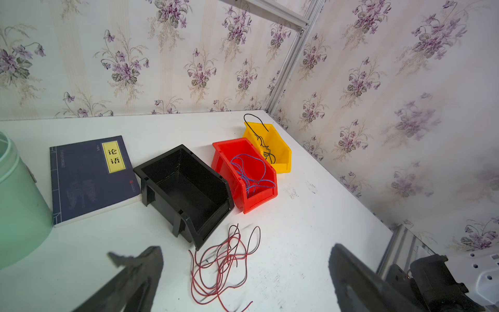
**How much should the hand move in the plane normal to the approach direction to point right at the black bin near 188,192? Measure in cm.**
Left 13.9 cm / down 17.7 cm

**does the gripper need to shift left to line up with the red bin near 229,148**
Yes

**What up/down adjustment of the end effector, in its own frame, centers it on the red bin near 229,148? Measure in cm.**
Down 12.6 cm

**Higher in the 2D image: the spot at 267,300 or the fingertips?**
The fingertips

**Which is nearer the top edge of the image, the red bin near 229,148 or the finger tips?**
The red bin near 229,148

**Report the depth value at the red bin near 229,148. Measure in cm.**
Approx. 50.1 cm

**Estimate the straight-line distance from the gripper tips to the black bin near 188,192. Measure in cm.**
Approx. 35.3 cm

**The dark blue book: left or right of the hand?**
Left

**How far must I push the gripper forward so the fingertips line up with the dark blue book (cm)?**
Approx. 23.1 cm

